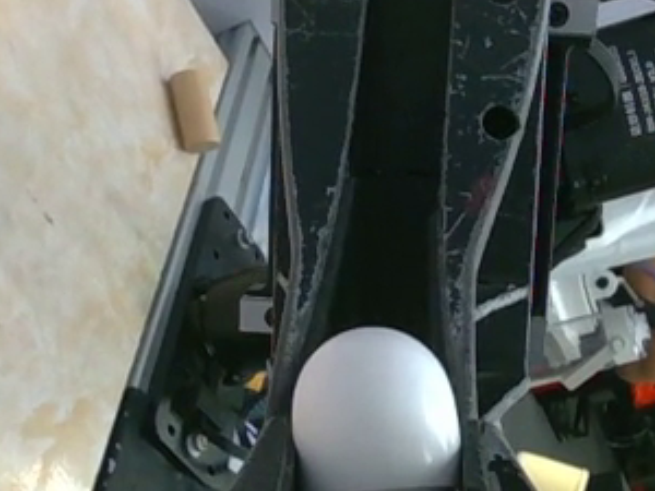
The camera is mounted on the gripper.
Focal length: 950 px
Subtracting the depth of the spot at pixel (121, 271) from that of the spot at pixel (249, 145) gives 202 millimeters.
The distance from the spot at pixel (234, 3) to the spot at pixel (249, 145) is 125 millimeters.
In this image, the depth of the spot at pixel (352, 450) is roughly 123 millimeters.
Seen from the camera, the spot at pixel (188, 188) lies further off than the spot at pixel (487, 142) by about 430 millimeters.
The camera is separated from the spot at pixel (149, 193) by 584 millimeters.
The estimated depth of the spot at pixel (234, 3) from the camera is 777 millimeters.
